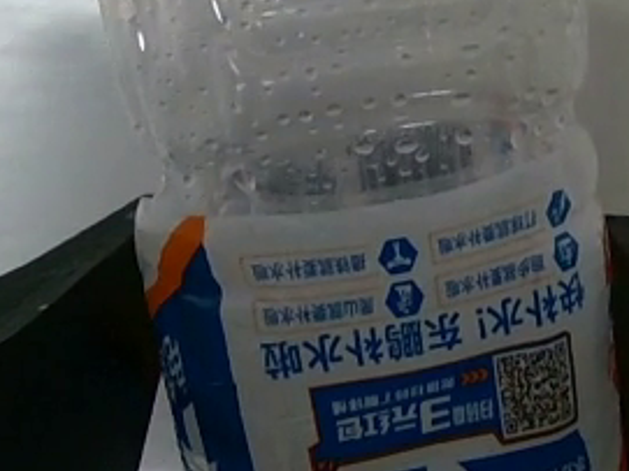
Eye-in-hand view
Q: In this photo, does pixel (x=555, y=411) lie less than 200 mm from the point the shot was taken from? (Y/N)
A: Y
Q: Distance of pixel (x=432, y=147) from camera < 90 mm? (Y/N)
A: N
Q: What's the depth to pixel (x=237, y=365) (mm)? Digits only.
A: 114
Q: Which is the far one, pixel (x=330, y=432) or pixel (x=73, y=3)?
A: pixel (x=73, y=3)
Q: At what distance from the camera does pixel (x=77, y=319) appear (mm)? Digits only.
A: 113
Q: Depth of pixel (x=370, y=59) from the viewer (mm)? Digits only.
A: 120
